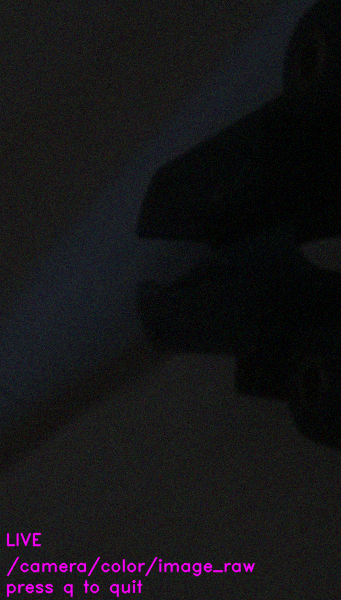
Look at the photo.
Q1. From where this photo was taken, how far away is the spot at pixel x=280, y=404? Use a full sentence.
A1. From the viewpoint of this photo, the spot at pixel x=280, y=404 is 0.132 m away.

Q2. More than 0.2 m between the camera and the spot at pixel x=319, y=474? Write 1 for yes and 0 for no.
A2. 0

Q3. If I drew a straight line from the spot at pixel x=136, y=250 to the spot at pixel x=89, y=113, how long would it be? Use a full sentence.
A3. The spot at pixel x=136, y=250 and the spot at pixel x=89, y=113 sit about 0.050 m from each other.

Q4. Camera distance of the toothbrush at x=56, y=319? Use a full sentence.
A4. In this image, the depth of the toothbrush at x=56, y=319 is roughly 0.124 m.

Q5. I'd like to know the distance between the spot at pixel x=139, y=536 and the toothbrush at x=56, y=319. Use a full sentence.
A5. Measured in 3D, the distance from the spot at pixel x=139, y=536 to the toothbrush at x=56, y=319 is 0.049 m.

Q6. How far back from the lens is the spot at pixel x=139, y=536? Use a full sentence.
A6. The spot at pixel x=139, y=536 sits 0.142 m from the camera.

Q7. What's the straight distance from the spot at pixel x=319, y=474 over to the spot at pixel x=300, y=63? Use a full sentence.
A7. Taking depth into account, the spot at pixel x=319, y=474 and the spot at pixel x=300, y=63 are 0.081 m apart.

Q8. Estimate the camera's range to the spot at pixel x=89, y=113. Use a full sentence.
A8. Relative to the camera, the spot at pixel x=89, y=113 sits at a depth of 0.150 m.

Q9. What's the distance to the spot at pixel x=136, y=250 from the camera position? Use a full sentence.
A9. The spot at pixel x=136, y=250 lies at roughly 0.113 m from the camera.

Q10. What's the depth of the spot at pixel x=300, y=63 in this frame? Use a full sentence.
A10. Along the camera's viewing axis, the spot at pixel x=300, y=63 is 0.071 m out.

